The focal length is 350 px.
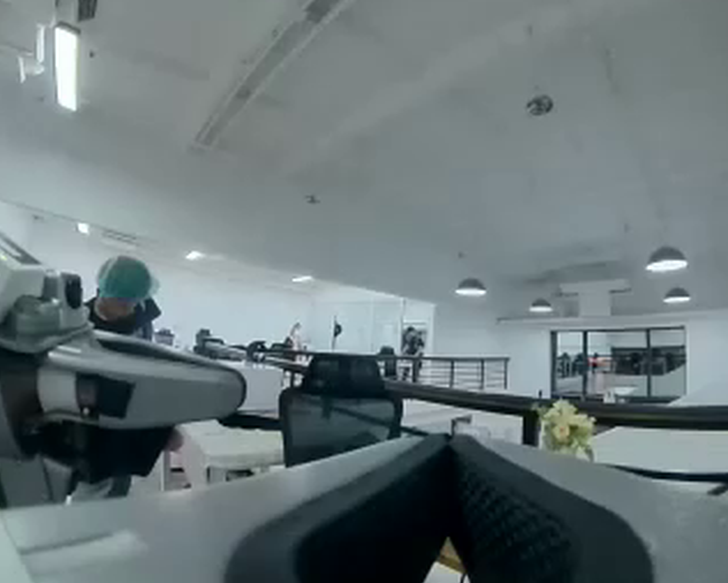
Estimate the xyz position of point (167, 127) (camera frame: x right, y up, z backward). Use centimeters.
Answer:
(-239.9, 185.0, -377.0)

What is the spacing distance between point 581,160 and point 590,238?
6.301 feet

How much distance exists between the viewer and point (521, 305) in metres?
5.788

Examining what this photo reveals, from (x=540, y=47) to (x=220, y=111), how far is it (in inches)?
122.75

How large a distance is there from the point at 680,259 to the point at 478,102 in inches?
118.85

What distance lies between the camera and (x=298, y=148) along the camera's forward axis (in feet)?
13.694

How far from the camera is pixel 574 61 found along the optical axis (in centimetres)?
214.4

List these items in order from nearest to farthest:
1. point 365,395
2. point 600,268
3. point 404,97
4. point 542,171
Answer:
point 365,395 → point 404,97 → point 542,171 → point 600,268

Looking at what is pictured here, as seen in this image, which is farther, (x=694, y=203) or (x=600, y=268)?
(x=600, y=268)

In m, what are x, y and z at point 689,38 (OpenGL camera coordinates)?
(2.382, 1.973, -1.493)

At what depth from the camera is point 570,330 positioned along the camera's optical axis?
17.661ft

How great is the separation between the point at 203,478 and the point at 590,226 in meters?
5.350

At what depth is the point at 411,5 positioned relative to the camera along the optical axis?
211.3 cm

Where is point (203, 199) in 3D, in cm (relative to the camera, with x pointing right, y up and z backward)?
(-233.0, 127.5, -488.4)

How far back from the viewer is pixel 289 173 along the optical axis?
471.8 centimetres

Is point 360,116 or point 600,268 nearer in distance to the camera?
point 360,116

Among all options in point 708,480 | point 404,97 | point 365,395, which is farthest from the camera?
point 404,97

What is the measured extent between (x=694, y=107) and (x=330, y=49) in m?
3.445

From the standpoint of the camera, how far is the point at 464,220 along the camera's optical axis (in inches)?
198.14

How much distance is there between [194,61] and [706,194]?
5.925m

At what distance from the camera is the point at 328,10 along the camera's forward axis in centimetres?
205.3

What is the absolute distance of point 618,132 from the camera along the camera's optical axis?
2.687 m

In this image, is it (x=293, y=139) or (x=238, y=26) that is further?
(x=293, y=139)
